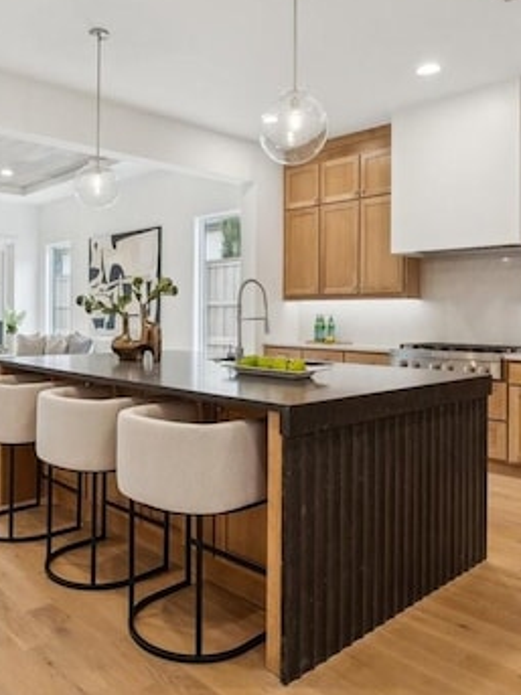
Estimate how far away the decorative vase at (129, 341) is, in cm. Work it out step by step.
Opposite edges: (129, 316), (129, 362)
Physical span ≈ 25.2 cm
Span in the image = 362 − 316 = 46 px
Focal length ≈ 620 px
Depth = focal length × physical span / span in the image = 620 × 25.2 / 46 = 339.7 cm
